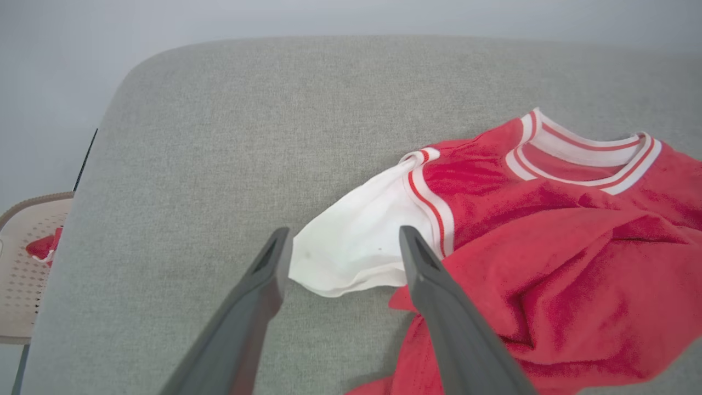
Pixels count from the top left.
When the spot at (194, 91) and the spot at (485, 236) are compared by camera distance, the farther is the spot at (194, 91).
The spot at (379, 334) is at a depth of twenty centimetres.
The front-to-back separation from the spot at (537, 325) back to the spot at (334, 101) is eleven centimetres.
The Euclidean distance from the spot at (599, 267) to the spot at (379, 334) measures sixteen centimetres.
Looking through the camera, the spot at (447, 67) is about thirty centimetres away.
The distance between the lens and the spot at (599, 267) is eighteen centimetres.
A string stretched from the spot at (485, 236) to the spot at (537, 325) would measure six centimetres.
